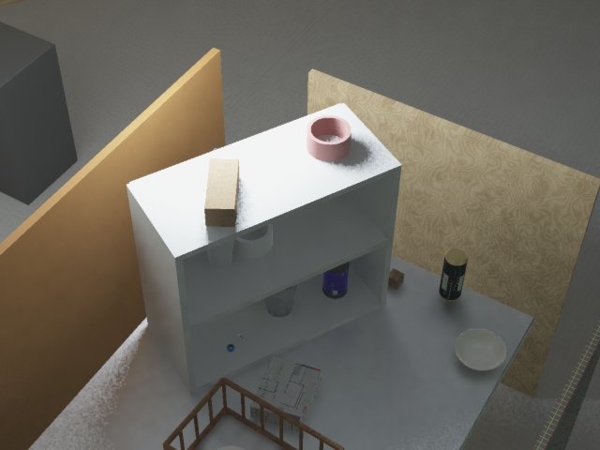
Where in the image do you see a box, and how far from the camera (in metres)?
[222, 192], 2.012 metres

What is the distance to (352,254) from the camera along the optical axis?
226.7 centimetres

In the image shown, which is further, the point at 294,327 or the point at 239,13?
the point at 239,13

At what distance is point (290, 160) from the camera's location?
214.8cm

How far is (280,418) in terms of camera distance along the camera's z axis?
2.130 m

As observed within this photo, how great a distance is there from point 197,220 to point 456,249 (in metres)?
0.685

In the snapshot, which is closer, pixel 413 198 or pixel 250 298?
pixel 250 298

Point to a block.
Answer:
(396, 278)

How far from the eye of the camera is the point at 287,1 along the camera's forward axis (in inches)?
176.85

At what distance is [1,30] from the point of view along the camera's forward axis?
3452mm

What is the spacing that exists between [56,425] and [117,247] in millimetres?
421

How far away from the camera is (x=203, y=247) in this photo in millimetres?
1986

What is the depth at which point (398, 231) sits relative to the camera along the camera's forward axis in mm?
2952

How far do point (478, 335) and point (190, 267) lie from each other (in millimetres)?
680

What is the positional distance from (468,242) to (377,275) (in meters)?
0.502

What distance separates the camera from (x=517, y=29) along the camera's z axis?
172.16 inches

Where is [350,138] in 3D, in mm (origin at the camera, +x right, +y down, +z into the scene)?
(103, -178, 2141)

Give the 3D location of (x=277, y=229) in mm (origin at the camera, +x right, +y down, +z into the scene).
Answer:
(-51, 9, 2316)

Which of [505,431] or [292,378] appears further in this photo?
[505,431]
